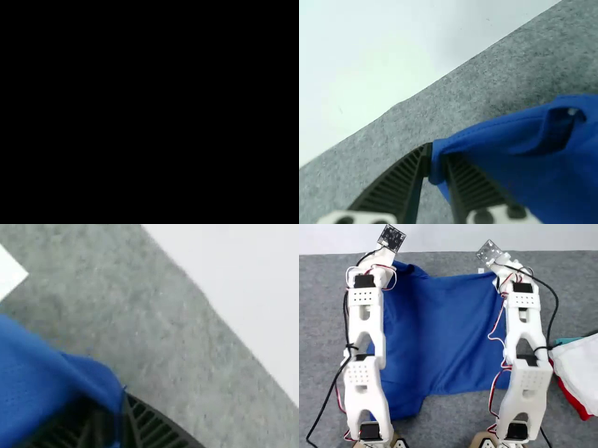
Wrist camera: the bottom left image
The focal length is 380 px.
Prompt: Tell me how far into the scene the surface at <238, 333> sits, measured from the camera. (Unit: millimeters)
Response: 316 millimeters

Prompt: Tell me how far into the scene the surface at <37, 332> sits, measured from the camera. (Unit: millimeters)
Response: 208 millimeters

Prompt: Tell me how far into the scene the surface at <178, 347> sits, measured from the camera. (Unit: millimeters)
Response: 271 millimeters

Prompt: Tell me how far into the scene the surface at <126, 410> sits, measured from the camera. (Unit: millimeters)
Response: 120 millimeters

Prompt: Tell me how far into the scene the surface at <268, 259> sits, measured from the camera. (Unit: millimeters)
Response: 266 millimeters

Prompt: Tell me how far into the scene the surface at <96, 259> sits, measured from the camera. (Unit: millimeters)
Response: 242 millimeters

